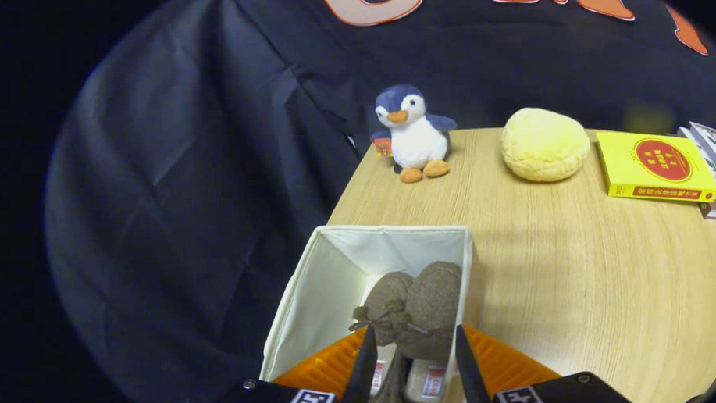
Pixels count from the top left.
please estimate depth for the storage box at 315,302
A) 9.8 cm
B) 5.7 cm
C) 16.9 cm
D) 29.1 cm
D) 29.1 cm
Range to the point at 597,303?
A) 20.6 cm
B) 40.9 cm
A) 20.6 cm
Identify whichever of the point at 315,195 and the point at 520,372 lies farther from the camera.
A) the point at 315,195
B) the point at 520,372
A) the point at 315,195
